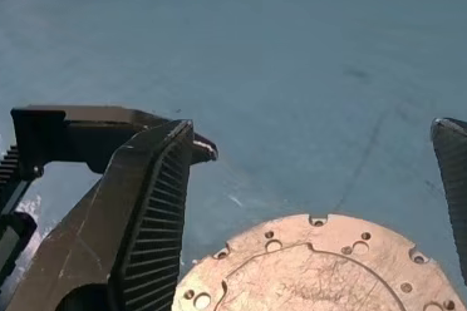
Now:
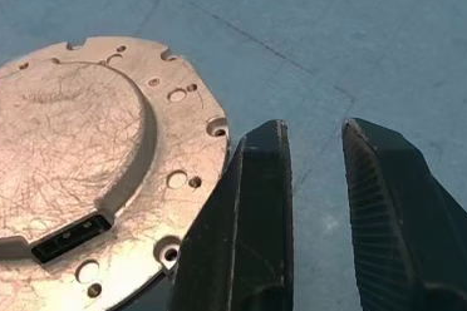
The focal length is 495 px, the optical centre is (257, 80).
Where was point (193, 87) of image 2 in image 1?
[451, 304]
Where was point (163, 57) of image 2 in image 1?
[411, 255]
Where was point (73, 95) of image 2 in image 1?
[335, 297]
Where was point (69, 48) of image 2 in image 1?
[311, 221]
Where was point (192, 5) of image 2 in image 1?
[402, 165]
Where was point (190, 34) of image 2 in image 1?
[402, 199]
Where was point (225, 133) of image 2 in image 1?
out of view
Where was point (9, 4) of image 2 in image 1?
[224, 135]
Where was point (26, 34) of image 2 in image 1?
[242, 172]
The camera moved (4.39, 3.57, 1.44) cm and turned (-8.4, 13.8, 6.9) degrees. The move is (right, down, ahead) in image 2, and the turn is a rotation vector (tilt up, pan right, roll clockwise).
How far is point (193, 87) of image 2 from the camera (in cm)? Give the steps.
Same point in image 1: (451, 304)
Lens distortion: small
With the camera's turn undone = (451, 304) rotated by (8.4, -13.8, -6.9) degrees = (335, 195)
Parallax in x = 335 - 193 = 142 px
Pixels from centre = 335 - 257 = 78 px
Depth = (focal length · move right - pixels from centre · move ahead) / parallax = (495 · 4.39 - 78 · 1.44) / 142 = (2173.05 - 112.32) / 142 = 2060.73 / 142 = 14.5 cm
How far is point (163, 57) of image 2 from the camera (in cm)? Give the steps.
Same point in image 1: (411, 255)
Lens distortion: small
With the camera's turn undone = (411, 255) rotated by (8.4, -13.8, -6.9) degrees = (298, 160)
Parallax in x = 298 - 163 = 135 px
Pixels from centre = 298 - 257 = 41 px
Depth = (focal length · move right - pixels from centre · move ahead) / parallax = (495 · 4.39 - 41 · 1.44) / 135 = (2173.05 - 59.04) / 135 = 2114.01 / 135 = 15.7 cm
